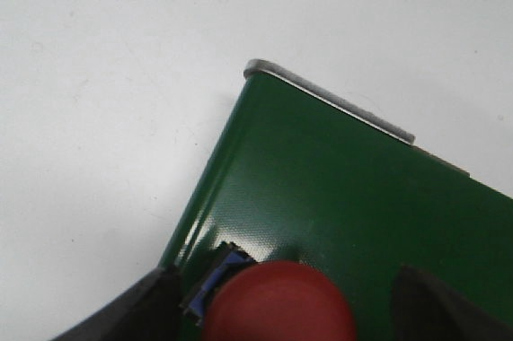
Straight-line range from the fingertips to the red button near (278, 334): 0.3 cm.
